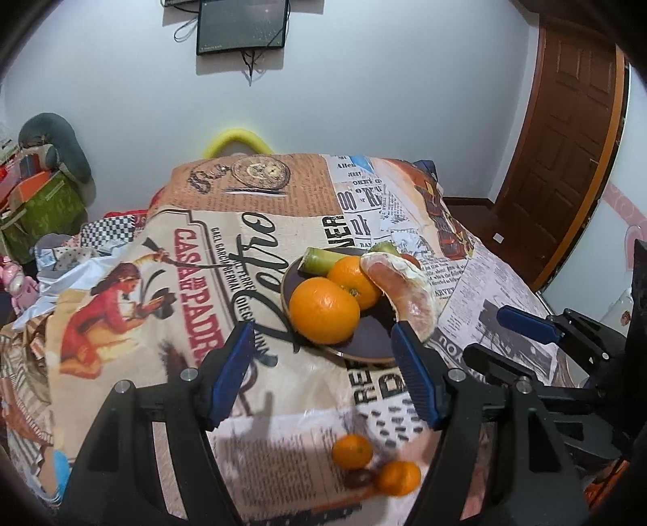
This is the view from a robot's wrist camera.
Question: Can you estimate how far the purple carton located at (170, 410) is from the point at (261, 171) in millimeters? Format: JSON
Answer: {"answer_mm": null}

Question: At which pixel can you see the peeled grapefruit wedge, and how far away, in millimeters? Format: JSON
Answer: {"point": [409, 297], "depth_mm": 235}

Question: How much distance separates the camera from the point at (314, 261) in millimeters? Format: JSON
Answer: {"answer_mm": 295}

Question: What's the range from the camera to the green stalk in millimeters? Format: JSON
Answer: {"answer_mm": 297}

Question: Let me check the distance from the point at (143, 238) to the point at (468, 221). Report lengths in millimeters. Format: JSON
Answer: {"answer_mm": 1965}

